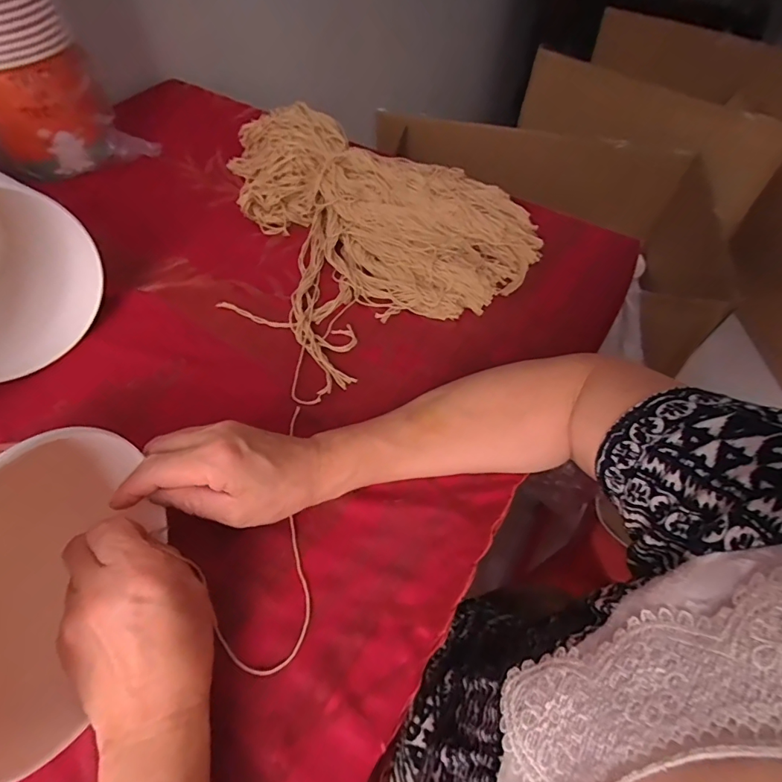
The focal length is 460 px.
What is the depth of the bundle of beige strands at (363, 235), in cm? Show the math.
Opposite edges: (243, 214), (528, 214)
Actual size ≈ 31.8 cm
Size in pixels = 528 − 243 = 285 px
Distance from the camera = focal length × actual size / size in pixels = 460 × 31.8 / 285 = 51.3 cm
